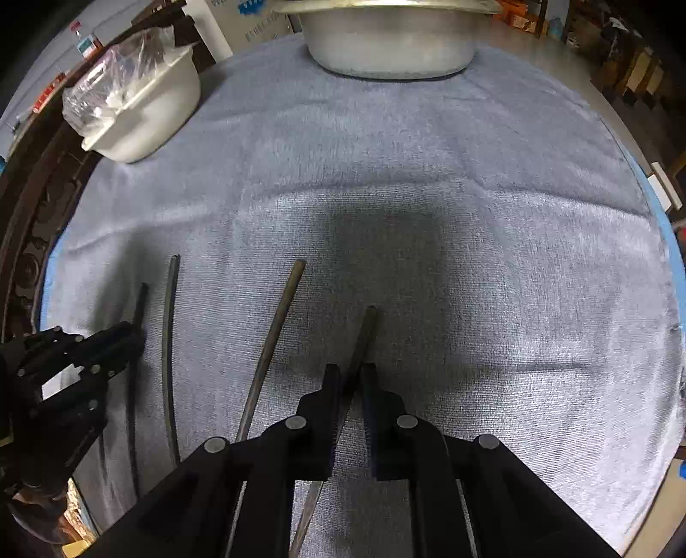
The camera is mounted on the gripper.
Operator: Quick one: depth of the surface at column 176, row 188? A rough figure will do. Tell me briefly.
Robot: About 18 cm from the camera.
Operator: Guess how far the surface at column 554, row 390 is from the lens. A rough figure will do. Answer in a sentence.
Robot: The depth is 11 cm.
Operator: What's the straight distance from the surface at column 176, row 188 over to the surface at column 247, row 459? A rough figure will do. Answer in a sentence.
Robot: It comes to 22 cm.
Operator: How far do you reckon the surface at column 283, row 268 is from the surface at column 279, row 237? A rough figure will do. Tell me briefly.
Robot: roughly 2 cm
